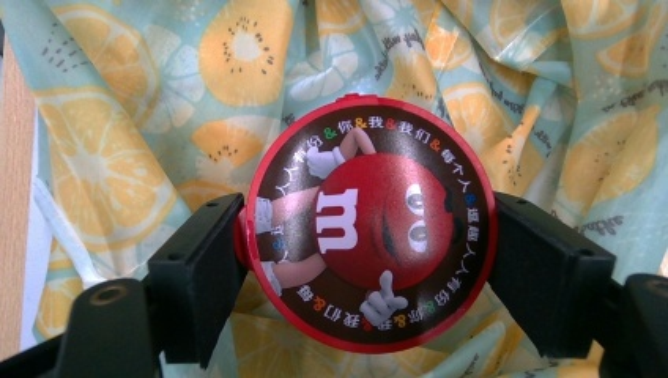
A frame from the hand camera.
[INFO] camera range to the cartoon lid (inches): 3
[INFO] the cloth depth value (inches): 6
